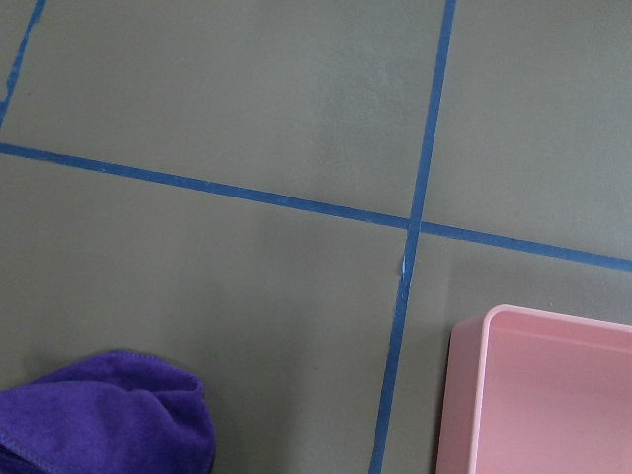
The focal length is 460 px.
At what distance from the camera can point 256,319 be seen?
395 millimetres

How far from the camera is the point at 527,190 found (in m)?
0.415

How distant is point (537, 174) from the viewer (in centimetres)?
41.8

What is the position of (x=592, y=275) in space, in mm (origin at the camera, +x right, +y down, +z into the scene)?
(242, 35, 400)

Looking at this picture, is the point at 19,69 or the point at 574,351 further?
the point at 19,69

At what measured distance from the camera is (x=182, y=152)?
424 mm

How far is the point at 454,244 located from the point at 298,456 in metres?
0.224

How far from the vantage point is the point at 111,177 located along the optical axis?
0.419 metres

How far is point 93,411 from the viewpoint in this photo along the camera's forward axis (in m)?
0.344

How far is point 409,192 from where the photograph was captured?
16.37 inches

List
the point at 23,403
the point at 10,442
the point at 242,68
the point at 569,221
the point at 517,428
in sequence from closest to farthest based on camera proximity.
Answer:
the point at 10,442 → the point at 23,403 → the point at 517,428 → the point at 569,221 → the point at 242,68

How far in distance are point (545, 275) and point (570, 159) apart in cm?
11.2

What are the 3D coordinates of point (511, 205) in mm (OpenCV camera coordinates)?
(175, -27, 413)

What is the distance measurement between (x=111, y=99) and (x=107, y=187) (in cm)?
8.7

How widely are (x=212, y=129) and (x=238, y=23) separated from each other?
4.48 inches

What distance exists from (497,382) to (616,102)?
28.7 cm

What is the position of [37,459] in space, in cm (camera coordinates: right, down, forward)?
(-19.1, 15.3, 30.9)

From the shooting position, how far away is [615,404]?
376 millimetres

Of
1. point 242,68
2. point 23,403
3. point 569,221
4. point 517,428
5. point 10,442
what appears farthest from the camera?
point 242,68

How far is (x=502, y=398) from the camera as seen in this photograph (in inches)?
14.85

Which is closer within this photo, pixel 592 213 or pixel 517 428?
pixel 517 428

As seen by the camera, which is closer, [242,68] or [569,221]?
[569,221]

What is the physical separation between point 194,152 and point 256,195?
7.2cm
